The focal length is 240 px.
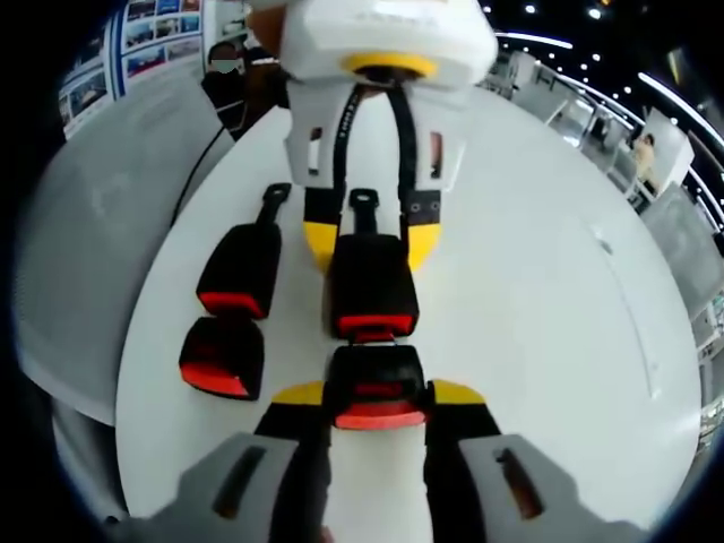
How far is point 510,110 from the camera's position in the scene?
0.765 metres

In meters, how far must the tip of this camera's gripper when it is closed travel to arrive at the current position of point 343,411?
0.030

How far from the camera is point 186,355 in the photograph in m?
0.100

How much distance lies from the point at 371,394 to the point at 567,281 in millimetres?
235

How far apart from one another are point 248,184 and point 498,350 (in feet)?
0.978

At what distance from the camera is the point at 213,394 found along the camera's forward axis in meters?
0.113

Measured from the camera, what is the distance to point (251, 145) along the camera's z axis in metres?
0.305

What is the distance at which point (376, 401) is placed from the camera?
0.103 m

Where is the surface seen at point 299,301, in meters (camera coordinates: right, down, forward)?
(-0.049, 0.017, 0.162)

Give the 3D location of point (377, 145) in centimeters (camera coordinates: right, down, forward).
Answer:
(1.1, -19.0, 30.9)

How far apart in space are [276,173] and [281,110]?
0.316 metres

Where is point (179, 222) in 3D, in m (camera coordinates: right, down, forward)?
(-0.214, -0.061, 0.201)

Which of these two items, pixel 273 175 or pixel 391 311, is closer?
pixel 391 311

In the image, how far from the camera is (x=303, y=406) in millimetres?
79

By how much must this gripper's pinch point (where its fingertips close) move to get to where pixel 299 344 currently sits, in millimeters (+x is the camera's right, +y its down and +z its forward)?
(-49, -18, 19)

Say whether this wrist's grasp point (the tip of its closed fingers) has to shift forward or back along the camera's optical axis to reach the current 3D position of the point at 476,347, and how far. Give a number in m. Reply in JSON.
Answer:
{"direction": "forward", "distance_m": 0.025}

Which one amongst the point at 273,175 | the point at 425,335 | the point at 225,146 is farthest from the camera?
the point at 225,146

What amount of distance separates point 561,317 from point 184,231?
1.256ft

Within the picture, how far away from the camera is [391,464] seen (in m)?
0.106

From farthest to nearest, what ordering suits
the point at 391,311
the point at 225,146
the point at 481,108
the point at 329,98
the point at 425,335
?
the point at 481,108 → the point at 225,146 → the point at 425,335 → the point at 391,311 → the point at 329,98

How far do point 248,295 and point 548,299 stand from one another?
24.4 cm

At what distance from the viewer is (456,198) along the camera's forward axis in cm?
24.6

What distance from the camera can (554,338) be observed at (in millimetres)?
155

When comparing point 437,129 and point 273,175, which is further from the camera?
point 273,175

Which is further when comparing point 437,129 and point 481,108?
point 481,108

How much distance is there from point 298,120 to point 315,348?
131 millimetres

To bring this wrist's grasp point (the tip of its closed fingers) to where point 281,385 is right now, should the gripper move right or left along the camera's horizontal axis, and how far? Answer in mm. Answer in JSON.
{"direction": "left", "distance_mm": 58}
